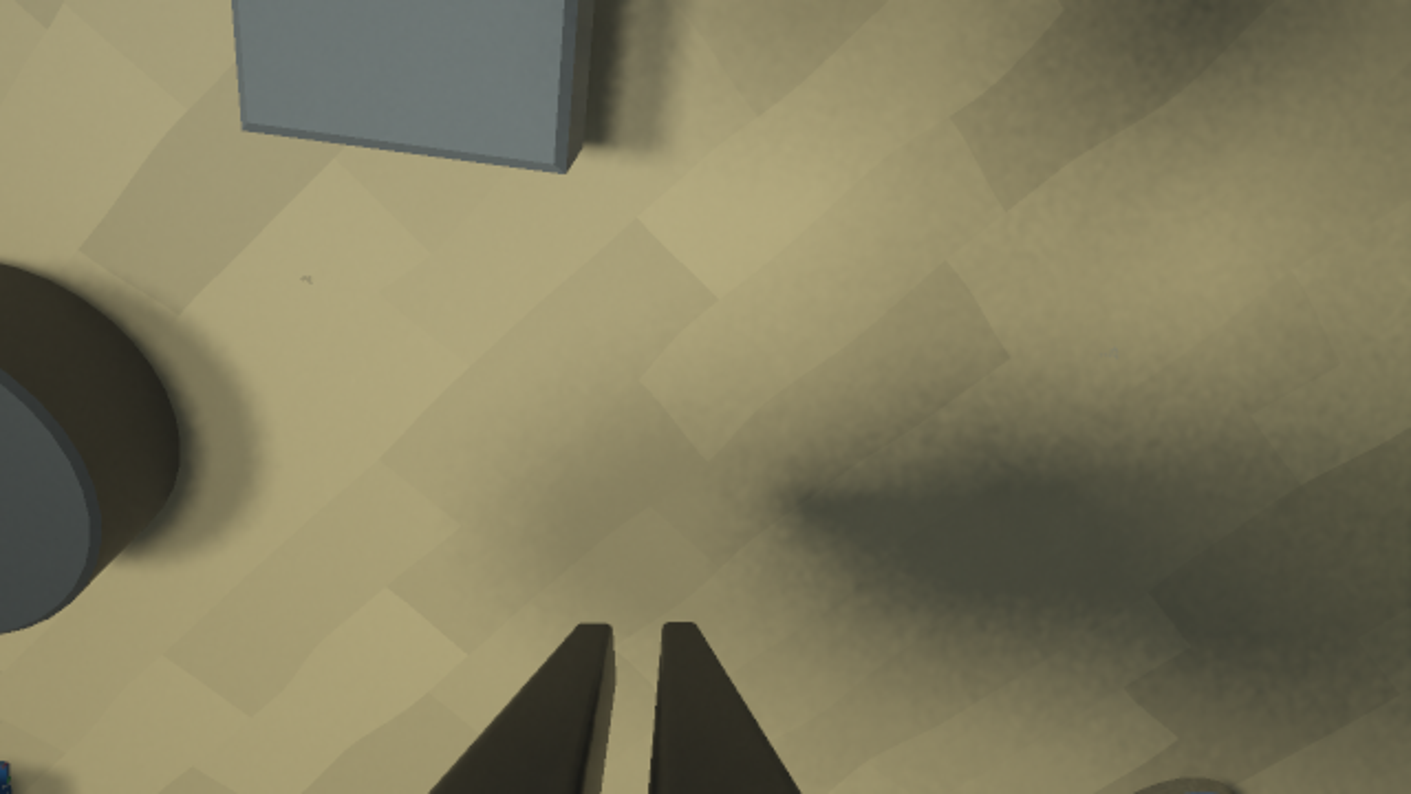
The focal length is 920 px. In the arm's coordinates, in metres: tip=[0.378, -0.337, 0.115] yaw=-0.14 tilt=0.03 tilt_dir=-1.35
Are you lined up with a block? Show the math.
Block: pixel (419, 76)
Where the gripper would land: (655, 471)
Offset right in the image ≈ -0.023 m
Offset up in the image ≈ 0.062 m
Image right, in the arm's axes = (cos(yaw), sin(yaw)) = (cos(-0.14), sin(-0.14)) = (0.990, -0.140)
Image up, in the arm's axes = (-sin(yaw), cos(yaw)) = (0.140, 0.990)
Move = offset right * image right + offset up * image up = -0.023 * (0.990, -0.140) + 0.062 * (0.140, 0.990) = (-0.014, 0.065) m
New position = tip + move = (0.378, -0.337) + (-0.014, 0.065) = (0.364, -0.272) m
Length of the move = sqrt((-0.014)^2 + 0.065^2) = 0.066 m
Lined up (within 0.02 m)? 0.066 >= 0.02, so no
